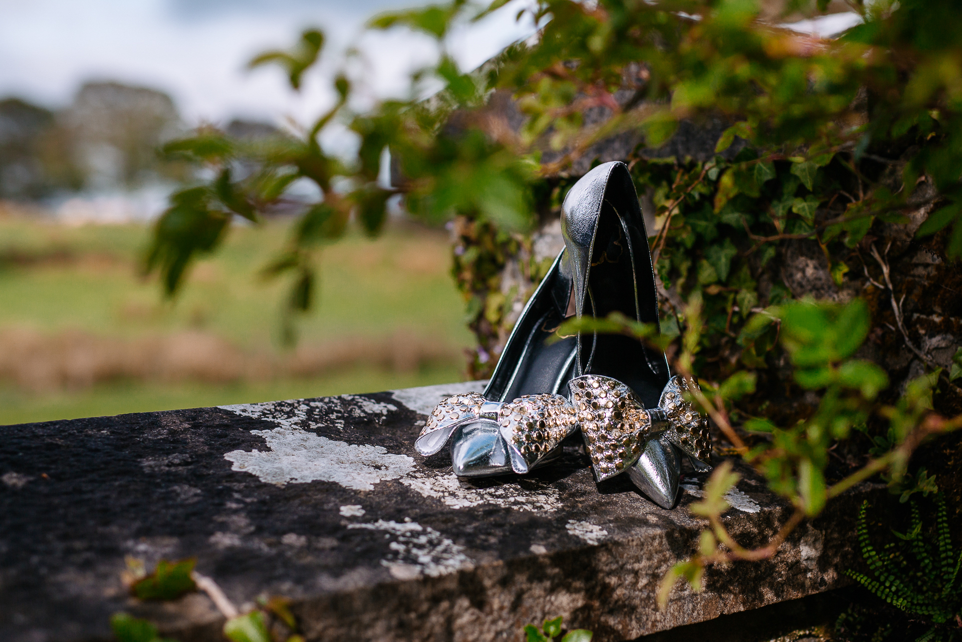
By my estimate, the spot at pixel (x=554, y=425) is 427mm from the camera.
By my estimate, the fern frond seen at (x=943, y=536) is 452mm from the camera.
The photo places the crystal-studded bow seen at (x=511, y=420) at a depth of 420mm.
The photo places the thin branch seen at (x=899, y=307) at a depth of 509mm.
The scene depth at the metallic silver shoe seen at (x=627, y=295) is 453mm.
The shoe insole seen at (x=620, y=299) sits 454mm from the camera.
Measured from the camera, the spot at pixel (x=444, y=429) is 440mm away.
